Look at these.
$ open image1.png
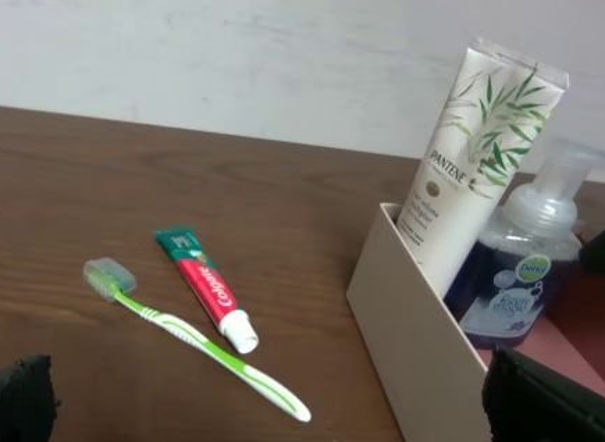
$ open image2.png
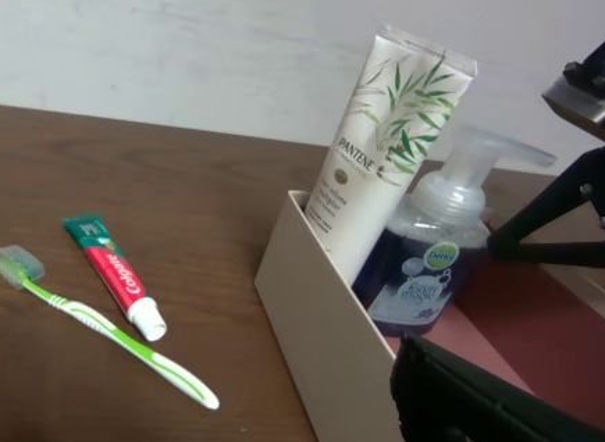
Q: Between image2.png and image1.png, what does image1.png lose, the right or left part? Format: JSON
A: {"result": "right"}
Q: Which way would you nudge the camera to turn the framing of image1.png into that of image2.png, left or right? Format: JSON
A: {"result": "right"}
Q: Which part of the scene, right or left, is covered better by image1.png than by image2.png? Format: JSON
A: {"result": "left"}
